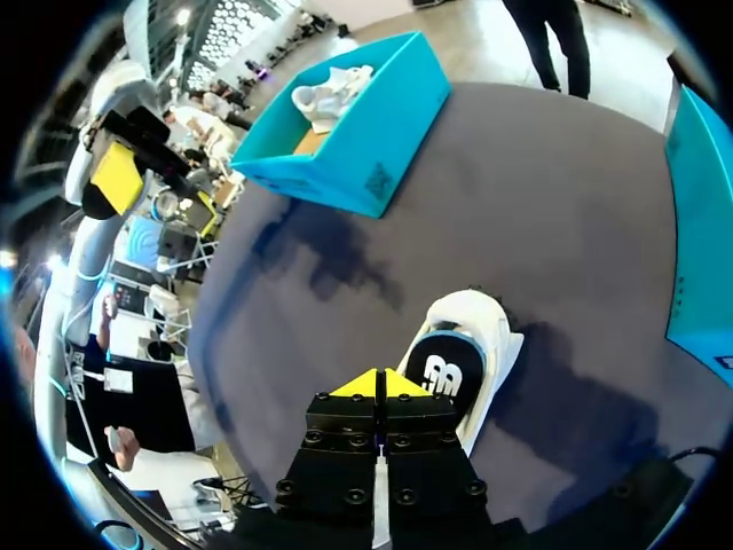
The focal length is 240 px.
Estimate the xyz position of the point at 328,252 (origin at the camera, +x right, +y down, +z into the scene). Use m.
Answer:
(-0.085, -0.045, 0.369)

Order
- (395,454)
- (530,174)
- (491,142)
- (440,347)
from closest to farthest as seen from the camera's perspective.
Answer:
(395,454), (440,347), (530,174), (491,142)

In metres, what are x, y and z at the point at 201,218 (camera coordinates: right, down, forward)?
(-0.155, -0.054, 0.159)

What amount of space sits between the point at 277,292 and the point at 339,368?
195 mm

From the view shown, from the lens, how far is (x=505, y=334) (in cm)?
15.5

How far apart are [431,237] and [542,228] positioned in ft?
0.443

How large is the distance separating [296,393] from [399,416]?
0.328 metres

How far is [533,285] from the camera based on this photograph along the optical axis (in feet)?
0.704

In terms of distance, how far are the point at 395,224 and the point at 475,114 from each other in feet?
0.756

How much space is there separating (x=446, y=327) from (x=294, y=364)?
0.285 metres

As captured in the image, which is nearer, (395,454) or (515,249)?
(395,454)

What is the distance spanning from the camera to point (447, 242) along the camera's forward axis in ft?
0.901

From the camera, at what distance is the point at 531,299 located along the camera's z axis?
0.698ft

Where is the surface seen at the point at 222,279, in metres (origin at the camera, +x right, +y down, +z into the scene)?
(-0.445, -0.008, 0.567)

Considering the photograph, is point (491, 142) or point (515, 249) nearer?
point (515, 249)

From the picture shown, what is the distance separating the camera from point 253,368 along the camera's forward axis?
40.7cm

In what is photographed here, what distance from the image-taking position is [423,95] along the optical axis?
0.933 ft

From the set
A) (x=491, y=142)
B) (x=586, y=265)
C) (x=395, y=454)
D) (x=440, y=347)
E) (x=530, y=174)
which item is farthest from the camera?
(x=491, y=142)

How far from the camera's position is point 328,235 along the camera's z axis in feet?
1.241

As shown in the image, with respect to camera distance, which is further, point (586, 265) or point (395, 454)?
point (586, 265)

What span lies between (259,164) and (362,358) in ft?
1.040

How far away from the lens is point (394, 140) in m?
0.284

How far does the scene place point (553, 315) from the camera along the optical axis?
19.7 cm
